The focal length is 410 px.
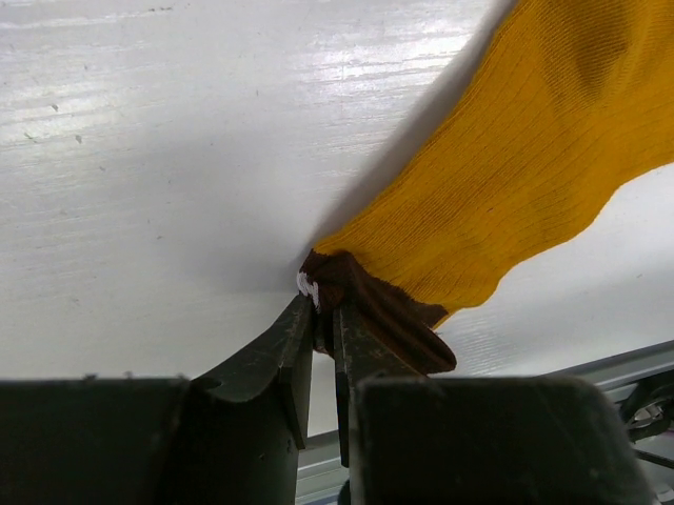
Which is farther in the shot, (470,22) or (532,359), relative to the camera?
(532,359)

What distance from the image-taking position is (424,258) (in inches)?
6.06

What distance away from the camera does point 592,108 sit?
0.421 ft

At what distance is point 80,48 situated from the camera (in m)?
0.091

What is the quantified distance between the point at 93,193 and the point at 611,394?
361mm

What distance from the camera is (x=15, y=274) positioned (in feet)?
0.399

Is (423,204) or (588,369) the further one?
(588,369)

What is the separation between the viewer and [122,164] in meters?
0.109

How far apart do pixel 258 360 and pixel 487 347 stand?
0.166 m

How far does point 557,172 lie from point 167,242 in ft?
0.432

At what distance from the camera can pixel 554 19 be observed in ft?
0.361

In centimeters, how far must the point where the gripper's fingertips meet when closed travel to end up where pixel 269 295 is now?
2.1

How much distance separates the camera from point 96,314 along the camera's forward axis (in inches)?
5.47

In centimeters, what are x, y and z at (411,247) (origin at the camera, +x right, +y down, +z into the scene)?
(2.6, -0.4, 14.8)

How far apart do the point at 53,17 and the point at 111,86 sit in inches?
0.63

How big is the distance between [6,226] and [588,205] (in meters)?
0.190

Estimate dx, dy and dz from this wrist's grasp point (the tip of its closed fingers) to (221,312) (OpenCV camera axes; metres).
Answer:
(-0.038, 0.004, 0.004)

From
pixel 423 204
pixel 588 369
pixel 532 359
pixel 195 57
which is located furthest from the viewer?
pixel 588 369

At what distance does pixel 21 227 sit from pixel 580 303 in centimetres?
24.0

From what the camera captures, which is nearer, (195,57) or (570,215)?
(195,57)

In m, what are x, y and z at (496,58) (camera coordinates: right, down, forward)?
(0.044, -0.056, 0.114)

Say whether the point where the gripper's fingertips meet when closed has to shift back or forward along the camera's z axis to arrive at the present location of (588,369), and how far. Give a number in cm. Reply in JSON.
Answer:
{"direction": "forward", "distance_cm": 12.2}

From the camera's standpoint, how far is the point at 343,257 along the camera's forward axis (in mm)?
145

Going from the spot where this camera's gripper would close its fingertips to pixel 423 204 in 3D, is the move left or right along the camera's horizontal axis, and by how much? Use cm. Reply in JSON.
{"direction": "right", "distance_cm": 3.4}

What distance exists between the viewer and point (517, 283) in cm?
18.9

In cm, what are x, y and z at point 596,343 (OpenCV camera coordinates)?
(15.7, 5.2, 25.0)

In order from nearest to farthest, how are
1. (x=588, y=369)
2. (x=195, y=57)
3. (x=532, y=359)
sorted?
1. (x=195, y=57)
2. (x=532, y=359)
3. (x=588, y=369)
